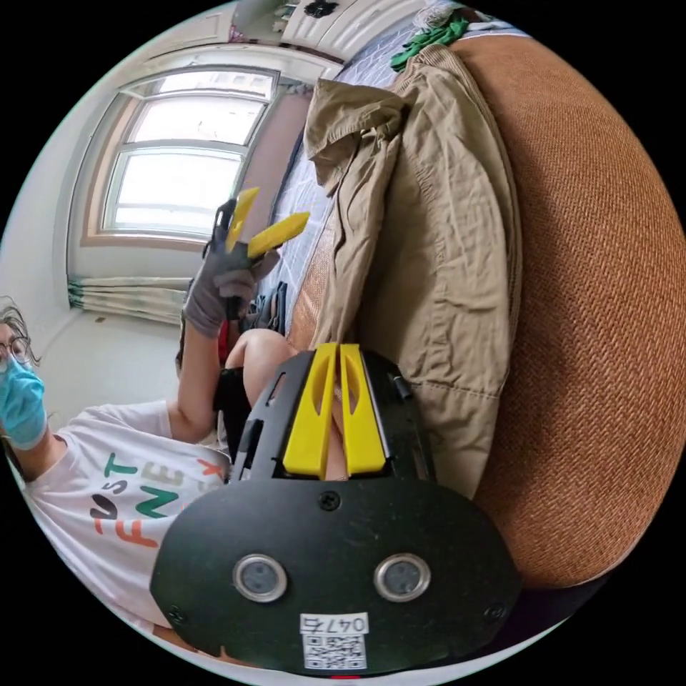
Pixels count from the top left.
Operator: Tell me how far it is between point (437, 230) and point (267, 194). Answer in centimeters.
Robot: approximately 269.9 centimeters
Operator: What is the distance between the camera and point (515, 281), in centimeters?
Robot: approximately 12.6 centimeters
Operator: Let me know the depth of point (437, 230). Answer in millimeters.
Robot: approximately 183 millimeters
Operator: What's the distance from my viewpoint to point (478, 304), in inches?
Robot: approximately 5.6 inches
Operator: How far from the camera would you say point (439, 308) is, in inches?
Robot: approximately 7.0 inches
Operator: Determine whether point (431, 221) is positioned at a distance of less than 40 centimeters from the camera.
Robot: yes
